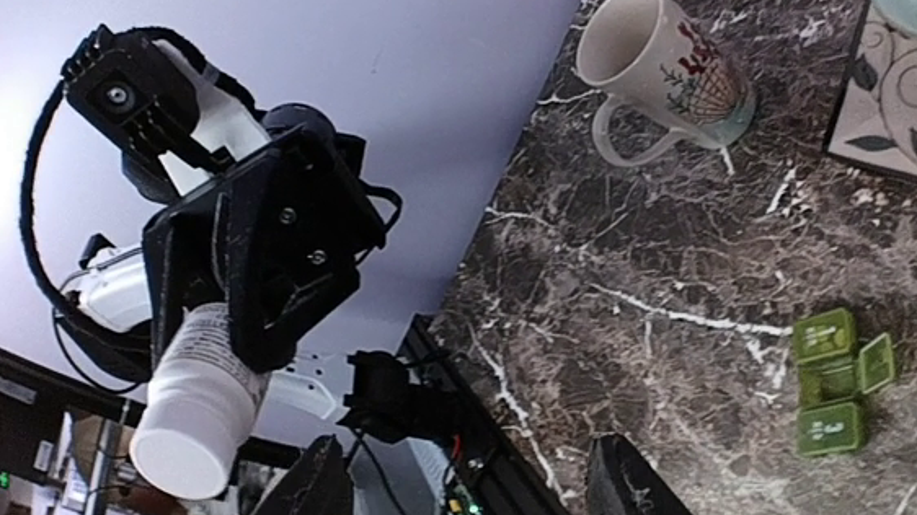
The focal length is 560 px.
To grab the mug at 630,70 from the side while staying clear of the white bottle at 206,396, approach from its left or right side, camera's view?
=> right
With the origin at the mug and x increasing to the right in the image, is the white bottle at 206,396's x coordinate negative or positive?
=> negative
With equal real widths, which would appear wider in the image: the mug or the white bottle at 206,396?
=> the white bottle
